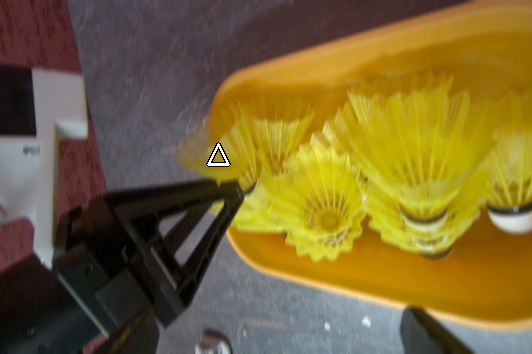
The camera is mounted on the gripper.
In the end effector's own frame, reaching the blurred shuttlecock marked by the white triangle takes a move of 4.9 cm left, 1.4 cm up and 12.7 cm forward.
